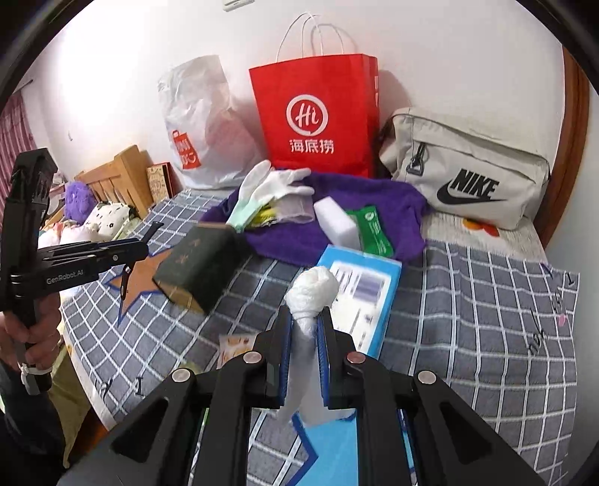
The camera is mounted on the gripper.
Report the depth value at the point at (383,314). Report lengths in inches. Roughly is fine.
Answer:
8 inches
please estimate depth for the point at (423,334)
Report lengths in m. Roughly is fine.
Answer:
0.22 meters
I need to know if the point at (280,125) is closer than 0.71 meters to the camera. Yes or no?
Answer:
yes
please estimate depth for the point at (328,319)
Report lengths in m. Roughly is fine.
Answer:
0.10 meters
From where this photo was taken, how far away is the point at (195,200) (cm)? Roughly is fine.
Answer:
50 centimeters
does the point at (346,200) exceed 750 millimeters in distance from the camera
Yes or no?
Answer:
no
